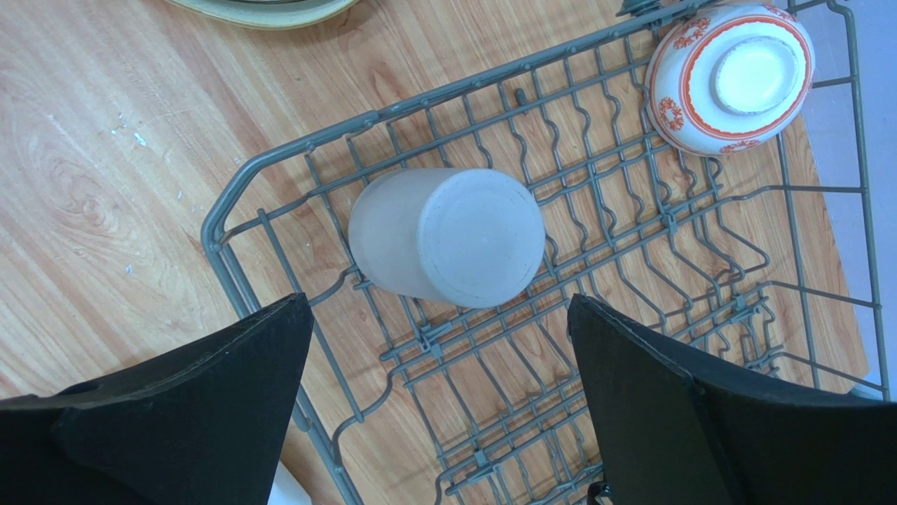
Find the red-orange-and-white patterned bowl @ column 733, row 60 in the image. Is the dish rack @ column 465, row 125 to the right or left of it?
Left.
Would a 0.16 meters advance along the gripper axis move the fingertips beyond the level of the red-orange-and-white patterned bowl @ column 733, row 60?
No.
